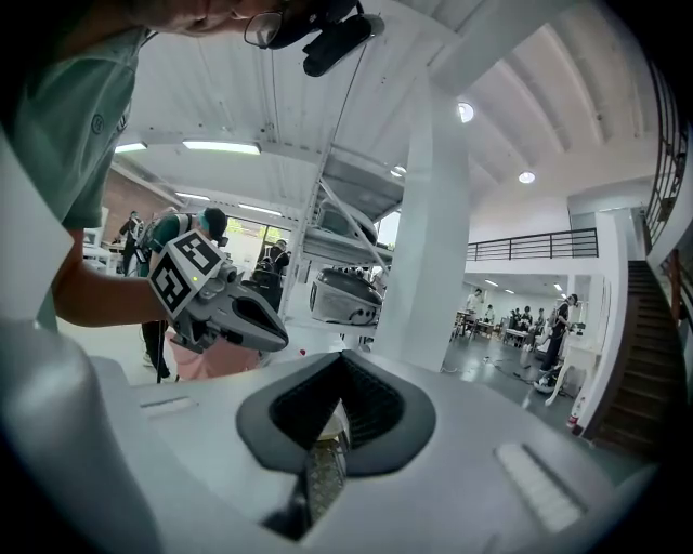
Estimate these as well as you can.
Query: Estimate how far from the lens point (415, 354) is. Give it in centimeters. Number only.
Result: 56.2
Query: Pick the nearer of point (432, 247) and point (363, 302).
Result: point (432, 247)
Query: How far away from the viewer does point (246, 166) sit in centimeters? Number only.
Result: 247.6
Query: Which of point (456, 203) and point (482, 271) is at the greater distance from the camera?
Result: point (482, 271)
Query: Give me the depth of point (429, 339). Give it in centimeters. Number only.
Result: 56.9
